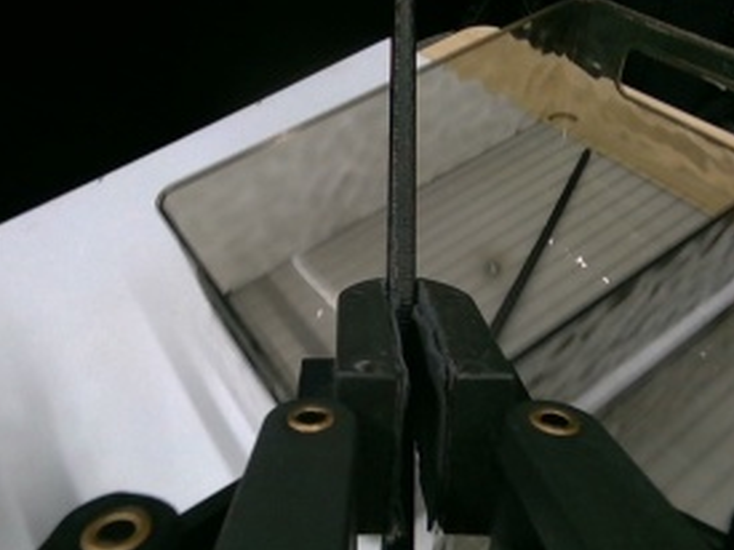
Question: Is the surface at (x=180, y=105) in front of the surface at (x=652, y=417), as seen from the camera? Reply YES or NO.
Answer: NO

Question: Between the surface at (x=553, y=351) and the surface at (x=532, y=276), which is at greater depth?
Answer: the surface at (x=532, y=276)

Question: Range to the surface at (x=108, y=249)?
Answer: about 13.3 inches

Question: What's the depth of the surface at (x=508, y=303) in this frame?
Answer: about 11.0 inches

